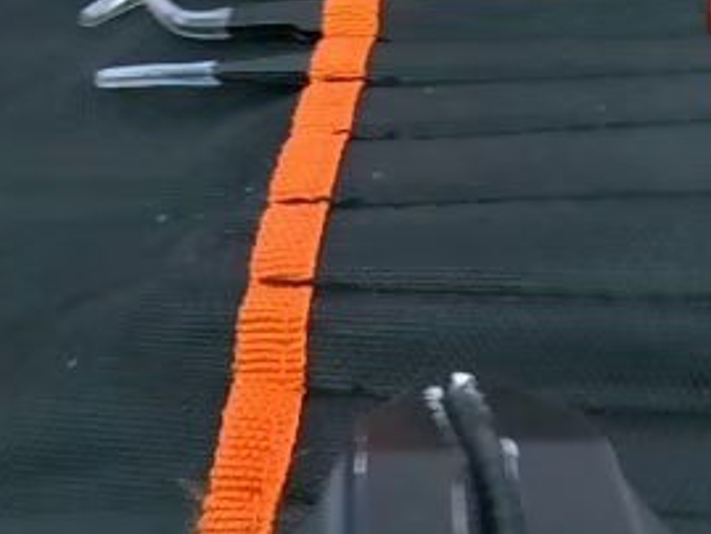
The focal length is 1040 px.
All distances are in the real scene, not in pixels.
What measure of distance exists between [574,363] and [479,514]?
2.29 inches

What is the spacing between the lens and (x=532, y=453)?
0.075 m

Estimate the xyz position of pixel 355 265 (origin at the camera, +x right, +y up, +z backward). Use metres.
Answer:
(0.000, 0.000, -0.140)

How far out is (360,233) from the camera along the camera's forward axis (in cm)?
14.5

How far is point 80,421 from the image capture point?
0.433 feet

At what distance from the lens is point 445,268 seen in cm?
13.7

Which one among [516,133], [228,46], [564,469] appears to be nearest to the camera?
[564,469]

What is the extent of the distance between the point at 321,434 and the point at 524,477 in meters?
0.055

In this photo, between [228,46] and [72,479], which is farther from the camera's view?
[228,46]

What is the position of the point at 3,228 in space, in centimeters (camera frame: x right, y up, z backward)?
(-5.8, 0.6, -16.9)

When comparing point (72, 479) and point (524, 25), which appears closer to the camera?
point (72, 479)

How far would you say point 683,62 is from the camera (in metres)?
0.165

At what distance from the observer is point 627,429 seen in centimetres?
12.1

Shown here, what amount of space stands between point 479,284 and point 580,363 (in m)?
0.017

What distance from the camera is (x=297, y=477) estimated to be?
121mm

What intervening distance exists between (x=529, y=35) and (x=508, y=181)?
0.127ft

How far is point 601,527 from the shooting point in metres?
0.068

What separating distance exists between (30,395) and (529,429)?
0.270ft

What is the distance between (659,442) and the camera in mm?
119

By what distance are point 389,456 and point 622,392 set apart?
5.8 centimetres

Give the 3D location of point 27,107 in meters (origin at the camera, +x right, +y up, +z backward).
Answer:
(-0.061, 0.029, -0.191)

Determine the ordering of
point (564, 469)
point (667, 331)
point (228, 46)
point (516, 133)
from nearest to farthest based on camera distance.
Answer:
point (564, 469) → point (667, 331) → point (516, 133) → point (228, 46)
